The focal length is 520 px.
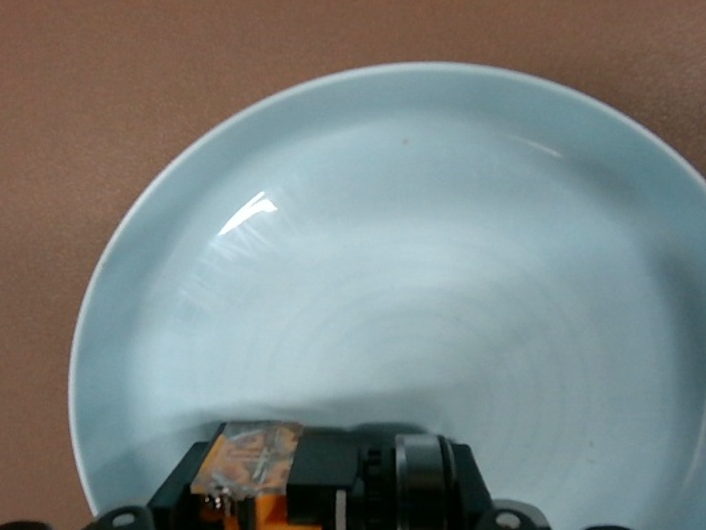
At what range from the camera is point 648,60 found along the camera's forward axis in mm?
135

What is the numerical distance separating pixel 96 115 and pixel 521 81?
0.369ft

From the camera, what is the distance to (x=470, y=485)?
12.7 cm

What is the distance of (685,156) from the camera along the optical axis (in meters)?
0.138

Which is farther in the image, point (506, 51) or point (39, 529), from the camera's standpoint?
point (506, 51)

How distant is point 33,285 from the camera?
15.4cm

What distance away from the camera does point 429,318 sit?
0.468 ft

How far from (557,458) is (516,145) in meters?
0.090

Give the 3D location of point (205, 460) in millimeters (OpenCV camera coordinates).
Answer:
(-38, 51, 133)

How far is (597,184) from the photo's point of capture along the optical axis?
12.9 centimetres

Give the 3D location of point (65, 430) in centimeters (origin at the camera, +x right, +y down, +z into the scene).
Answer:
(-9.1, 5.2, 16.1)

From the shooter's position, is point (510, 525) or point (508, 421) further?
point (508, 421)

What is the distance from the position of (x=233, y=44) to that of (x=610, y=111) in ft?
0.316

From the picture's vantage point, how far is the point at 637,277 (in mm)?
134

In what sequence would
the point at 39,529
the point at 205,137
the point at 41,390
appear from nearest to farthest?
the point at 39,529
the point at 205,137
the point at 41,390

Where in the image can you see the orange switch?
(320, 517)

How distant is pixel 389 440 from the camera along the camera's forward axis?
0.482 feet

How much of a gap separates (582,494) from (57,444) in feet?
0.535
